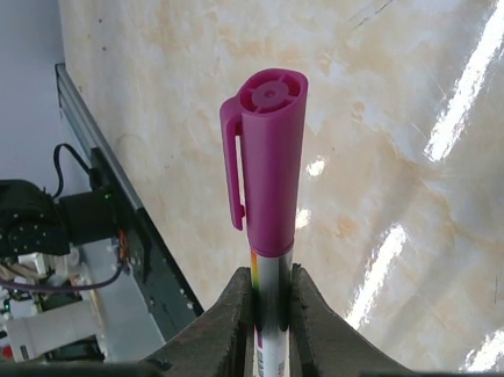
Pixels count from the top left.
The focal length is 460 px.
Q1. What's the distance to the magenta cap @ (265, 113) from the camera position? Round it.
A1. 0.07 m

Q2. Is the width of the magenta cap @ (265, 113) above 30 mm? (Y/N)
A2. N

